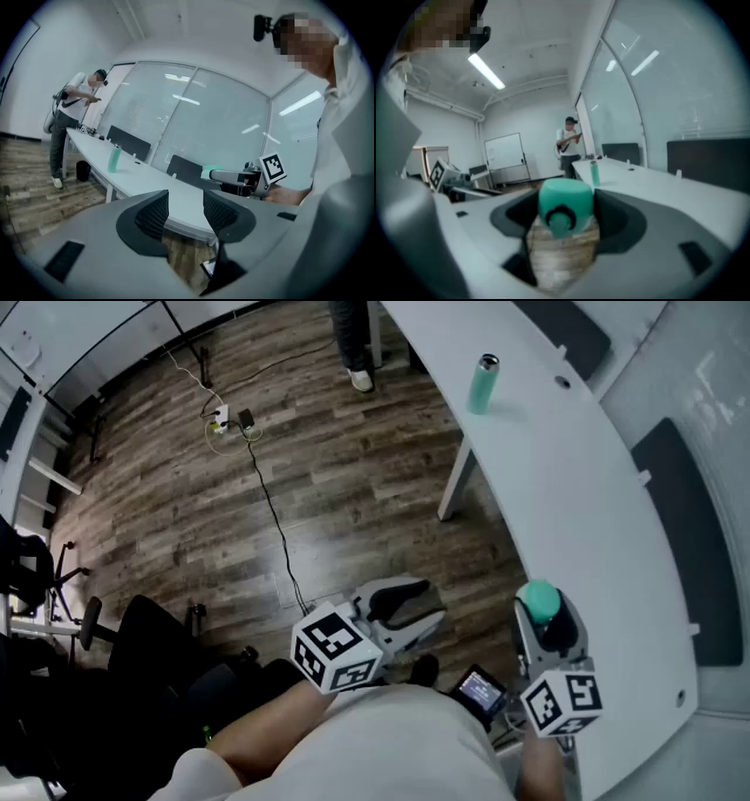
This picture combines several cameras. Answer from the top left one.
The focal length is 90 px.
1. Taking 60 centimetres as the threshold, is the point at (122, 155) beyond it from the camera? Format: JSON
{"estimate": true}
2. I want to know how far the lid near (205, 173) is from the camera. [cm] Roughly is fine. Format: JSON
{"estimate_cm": 22}
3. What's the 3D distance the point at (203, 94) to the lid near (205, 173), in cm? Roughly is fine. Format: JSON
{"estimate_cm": 116}
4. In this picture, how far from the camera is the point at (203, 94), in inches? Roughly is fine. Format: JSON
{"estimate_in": 42}
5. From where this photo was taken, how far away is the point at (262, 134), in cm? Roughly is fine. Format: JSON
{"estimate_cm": 97}
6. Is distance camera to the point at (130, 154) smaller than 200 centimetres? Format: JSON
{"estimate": true}
